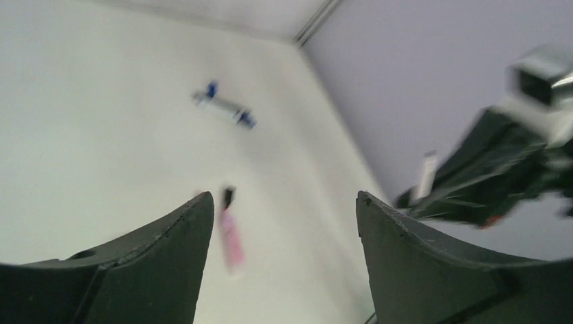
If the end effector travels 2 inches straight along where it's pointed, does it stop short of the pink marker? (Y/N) Y
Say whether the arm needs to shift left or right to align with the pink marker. left
